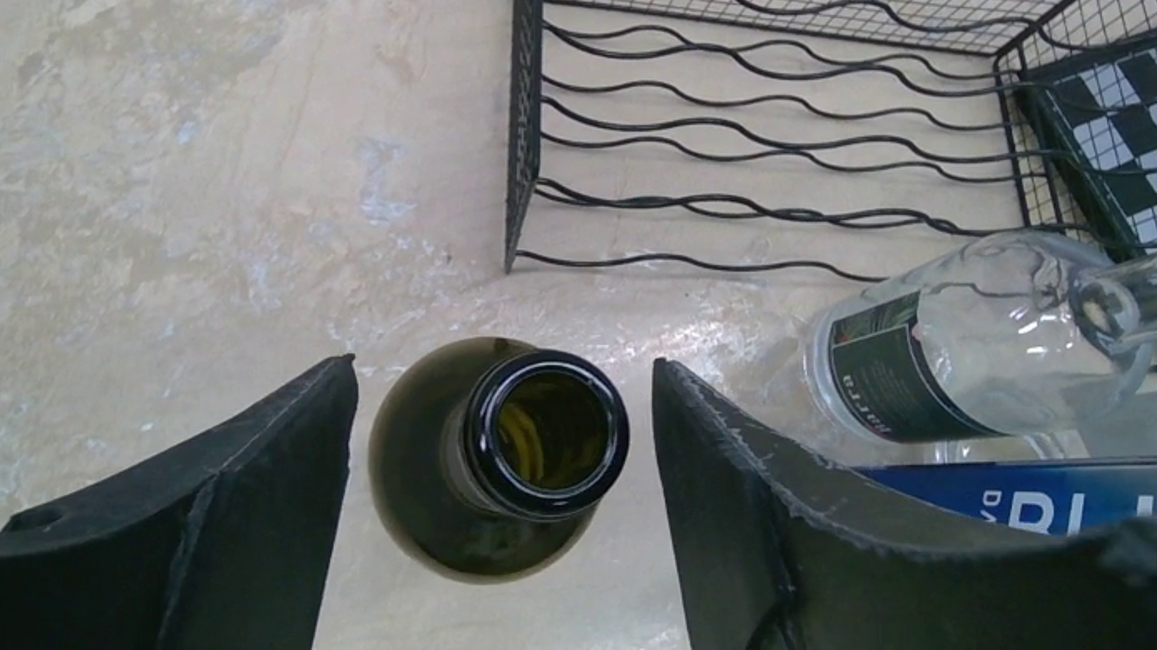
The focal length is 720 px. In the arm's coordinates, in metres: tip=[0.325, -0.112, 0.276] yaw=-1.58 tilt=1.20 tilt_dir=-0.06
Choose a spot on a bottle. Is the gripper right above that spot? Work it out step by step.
Bottle: at (994, 345)
Spot straight below the gripper: (502, 373)
Offset right in the picture ≈ 0.228 m
Offset up in the picture ≈ 0.043 m
Picture right, in the arm's axes = (cos(yaw), sin(yaw)) = (cos(-1.58), sin(-1.58)) = (-0.009, -1.000)
Picture up, in the arm's axes = (-sin(yaw), cos(yaw)) = (1.000, -0.009)
Move = offset right · picture right + offset up · picture up = 0.228 · (-0.009, -1.000) + 0.043 · (1.000, -0.009) = (0.041, -0.228) m
New position = tip + move = (0.325, -0.112) + (0.041, -0.228) = (0.366, -0.340) m
Length of the move = √(0.041² + (-0.228)²) = 0.232 m
Lined up (within 0.02 m)? 0.232 ≥ 0.02, so no
